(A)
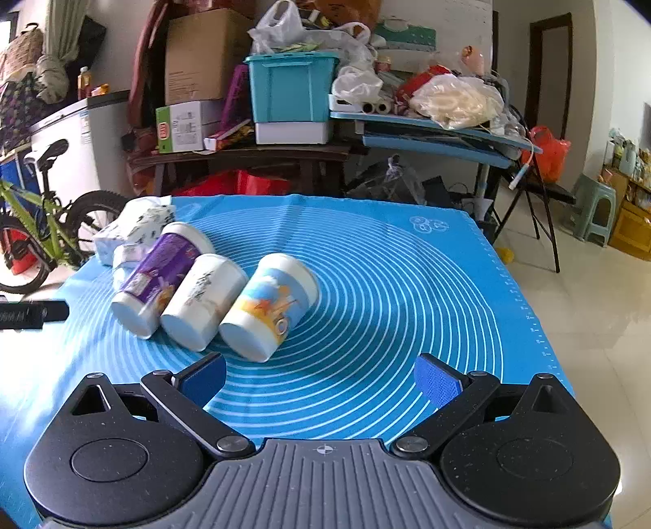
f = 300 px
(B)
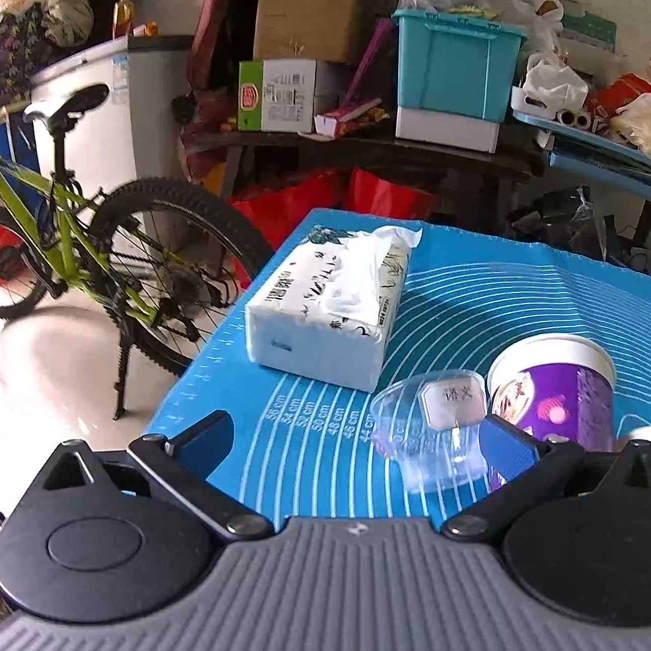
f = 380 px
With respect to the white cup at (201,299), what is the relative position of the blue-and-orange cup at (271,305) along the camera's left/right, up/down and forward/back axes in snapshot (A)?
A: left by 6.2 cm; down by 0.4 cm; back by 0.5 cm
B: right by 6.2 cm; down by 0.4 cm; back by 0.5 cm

B

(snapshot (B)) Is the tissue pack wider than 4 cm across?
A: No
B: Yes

B

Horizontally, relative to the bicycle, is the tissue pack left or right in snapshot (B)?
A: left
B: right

B

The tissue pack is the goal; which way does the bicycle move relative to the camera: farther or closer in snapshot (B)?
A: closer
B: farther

A

